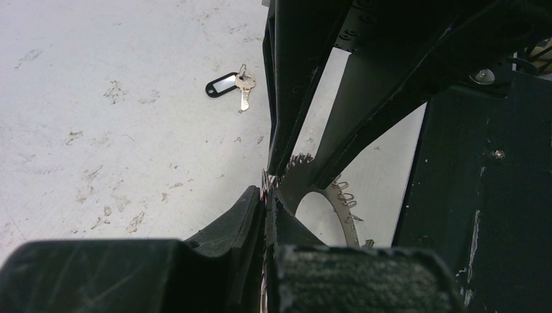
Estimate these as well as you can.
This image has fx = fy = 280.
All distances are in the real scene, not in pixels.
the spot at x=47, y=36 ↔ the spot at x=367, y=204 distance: 19 inches
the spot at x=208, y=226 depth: 4 inches
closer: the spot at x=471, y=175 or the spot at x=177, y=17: The spot at x=471, y=175
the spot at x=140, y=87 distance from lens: 13 inches
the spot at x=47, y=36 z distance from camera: 15 inches
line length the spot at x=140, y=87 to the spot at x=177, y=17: 5 inches
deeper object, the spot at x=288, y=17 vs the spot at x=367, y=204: The spot at x=367, y=204
